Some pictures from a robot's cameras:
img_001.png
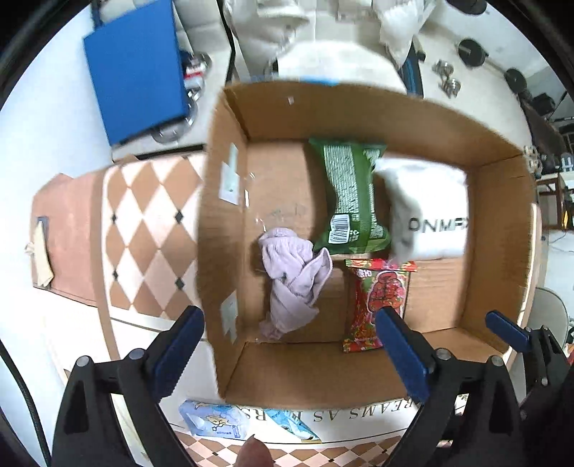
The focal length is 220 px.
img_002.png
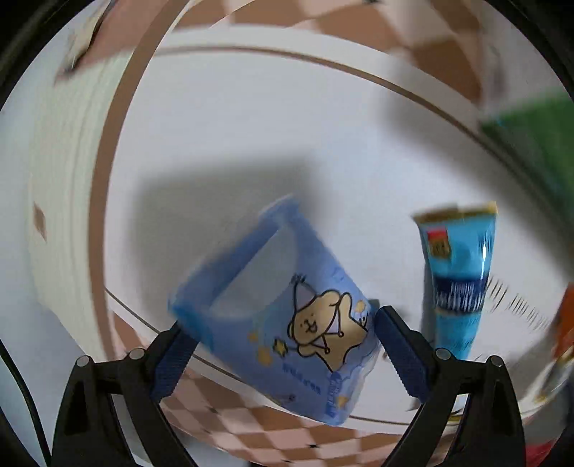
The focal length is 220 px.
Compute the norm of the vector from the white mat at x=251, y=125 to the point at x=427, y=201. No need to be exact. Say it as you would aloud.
Thirteen centimetres.
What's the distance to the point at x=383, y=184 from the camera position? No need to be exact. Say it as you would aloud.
Twelve centimetres.
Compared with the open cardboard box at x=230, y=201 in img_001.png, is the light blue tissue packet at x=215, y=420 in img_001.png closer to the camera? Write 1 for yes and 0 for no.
0
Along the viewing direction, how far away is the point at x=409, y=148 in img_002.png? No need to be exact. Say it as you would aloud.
Twelve centimetres.
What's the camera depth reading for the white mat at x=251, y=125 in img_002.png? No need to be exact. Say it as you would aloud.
Thirteen centimetres.
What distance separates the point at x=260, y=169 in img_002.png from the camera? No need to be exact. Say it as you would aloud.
Fourteen centimetres.
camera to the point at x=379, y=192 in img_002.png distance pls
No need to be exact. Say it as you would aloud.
Thirteen centimetres.
